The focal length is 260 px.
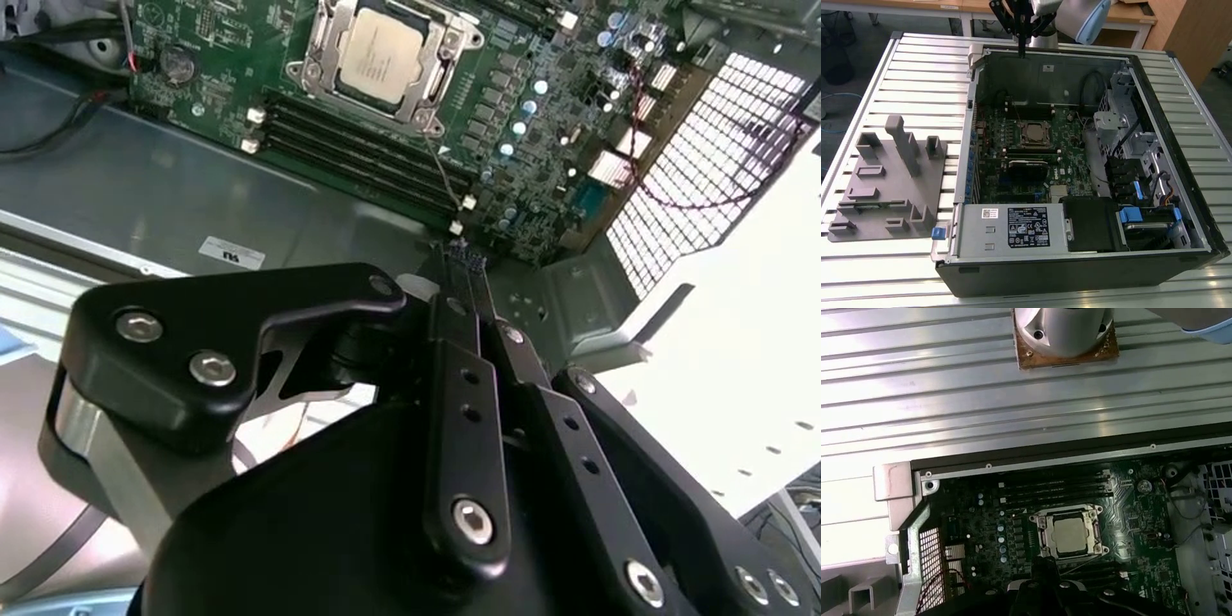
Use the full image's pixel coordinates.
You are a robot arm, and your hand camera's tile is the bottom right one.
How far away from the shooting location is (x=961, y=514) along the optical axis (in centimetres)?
35.2

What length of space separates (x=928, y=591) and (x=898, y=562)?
0.06 metres

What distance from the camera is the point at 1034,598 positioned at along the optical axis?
0.332 ft

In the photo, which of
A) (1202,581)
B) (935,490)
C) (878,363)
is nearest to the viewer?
(935,490)

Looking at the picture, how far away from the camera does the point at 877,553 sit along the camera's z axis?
1.218 ft

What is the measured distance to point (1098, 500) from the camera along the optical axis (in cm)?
35.5

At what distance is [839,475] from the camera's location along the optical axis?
1.258 feet

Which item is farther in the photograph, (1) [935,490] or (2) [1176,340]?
(2) [1176,340]

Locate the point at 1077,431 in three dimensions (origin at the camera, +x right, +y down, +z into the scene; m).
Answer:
(0.079, -0.052, 0.390)

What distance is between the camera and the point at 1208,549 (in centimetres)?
36.0

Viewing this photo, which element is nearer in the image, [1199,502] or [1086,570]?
[1086,570]

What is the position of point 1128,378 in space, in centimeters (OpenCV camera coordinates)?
(16.3, -13.8, 39.9)

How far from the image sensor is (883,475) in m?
0.21

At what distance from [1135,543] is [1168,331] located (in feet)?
1.12

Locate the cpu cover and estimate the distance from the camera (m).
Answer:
[1041,534], 0.343 m

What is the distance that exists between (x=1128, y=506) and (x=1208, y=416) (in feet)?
0.65

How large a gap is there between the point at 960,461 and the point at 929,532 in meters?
0.12

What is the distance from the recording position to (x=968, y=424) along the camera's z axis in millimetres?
390
